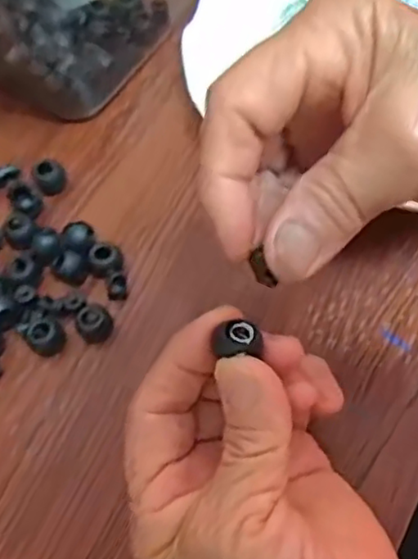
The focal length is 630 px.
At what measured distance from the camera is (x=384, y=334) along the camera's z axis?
0.279 metres

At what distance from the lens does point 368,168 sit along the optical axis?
0.581 feet

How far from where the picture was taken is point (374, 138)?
0.177m

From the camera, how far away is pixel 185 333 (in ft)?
0.665

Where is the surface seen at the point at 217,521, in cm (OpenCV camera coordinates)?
(0.3, 7.0, 17.8)

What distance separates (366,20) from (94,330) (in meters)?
0.174

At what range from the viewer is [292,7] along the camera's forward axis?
35.2 cm

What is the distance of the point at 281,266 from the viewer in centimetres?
19.0

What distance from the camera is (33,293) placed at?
302 mm

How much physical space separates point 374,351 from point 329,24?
0.148 m

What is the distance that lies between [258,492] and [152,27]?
275mm

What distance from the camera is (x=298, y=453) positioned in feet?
0.743

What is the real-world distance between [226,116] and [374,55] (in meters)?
0.044

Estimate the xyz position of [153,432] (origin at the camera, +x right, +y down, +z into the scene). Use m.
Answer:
(-0.017, 0.049, 0.203)

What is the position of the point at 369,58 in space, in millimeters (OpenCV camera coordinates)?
(45, -61, 176)

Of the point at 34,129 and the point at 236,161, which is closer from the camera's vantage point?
the point at 236,161

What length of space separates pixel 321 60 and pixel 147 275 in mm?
159

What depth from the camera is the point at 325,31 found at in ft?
0.580
